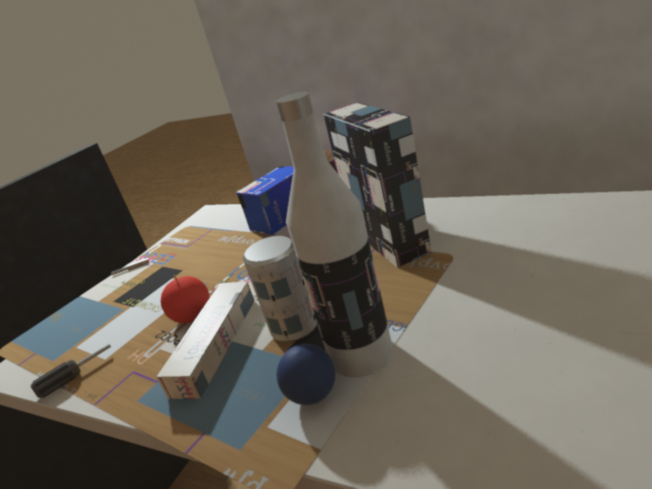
### what is distance of the box at (267, 200) to the camera
a: 160.4 centimeters
b: 89.2 centimeters
b: 89.2 centimeters

### Check which of the spot at (113, 421) and the ball at (306, 374) is farther from the camera.
a: the spot at (113, 421)
b: the ball at (306, 374)
a: the spot at (113, 421)

### Estimate the distance between the camera and the spot at (324, 372).
a: 103.2 centimeters
b: 24.0 centimeters
c: 49.7 centimeters
c: 49.7 centimeters

### So how far away from us is the bottle at (333, 250) in this picture?
a: 23.0 centimeters
b: 11.3 centimeters
c: 46.6 centimeters
d: 5.6 centimeters
c: 46.6 centimeters

### I want to know how far the spot at (136, 399) is from the camera.
a: 95.1 centimeters
b: 37.7 centimeters
c: 151.0 centimeters
d: 59.9 centimeters
d: 59.9 centimeters

